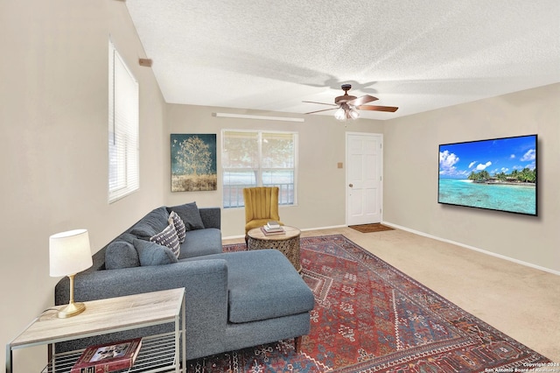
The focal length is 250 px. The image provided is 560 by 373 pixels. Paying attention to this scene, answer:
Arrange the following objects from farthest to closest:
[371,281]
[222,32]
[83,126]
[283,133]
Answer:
[283,133]
[371,281]
[222,32]
[83,126]

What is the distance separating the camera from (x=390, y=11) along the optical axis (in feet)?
6.12

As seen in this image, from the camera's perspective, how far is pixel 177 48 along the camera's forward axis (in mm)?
2482

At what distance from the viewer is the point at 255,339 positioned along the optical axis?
164 cm

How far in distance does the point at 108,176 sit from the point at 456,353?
9.26 feet

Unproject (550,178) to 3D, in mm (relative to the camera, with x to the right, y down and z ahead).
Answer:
(3477, -107, 3195)

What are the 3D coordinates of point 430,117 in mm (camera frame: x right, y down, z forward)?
(2845, -1295, 4691)

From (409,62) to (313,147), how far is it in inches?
108

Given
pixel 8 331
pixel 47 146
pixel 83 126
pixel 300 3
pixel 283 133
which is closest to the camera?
pixel 8 331

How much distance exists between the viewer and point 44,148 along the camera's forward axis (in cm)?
113

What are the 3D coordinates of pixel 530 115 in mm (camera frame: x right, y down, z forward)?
(3394, -965, 3369)

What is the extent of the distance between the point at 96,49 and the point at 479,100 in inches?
195

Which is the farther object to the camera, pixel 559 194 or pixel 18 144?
pixel 559 194

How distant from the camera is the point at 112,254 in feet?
4.84

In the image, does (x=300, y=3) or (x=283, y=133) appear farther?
(x=283, y=133)

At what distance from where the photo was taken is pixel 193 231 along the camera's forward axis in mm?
3273

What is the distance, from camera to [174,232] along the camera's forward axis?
88.6 inches

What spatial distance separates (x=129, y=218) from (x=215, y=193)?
2.33 metres

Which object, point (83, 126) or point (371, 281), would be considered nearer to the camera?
point (83, 126)

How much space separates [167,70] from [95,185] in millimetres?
1978

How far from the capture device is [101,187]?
174cm

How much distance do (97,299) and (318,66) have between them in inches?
111

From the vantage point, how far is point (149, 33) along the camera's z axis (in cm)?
224
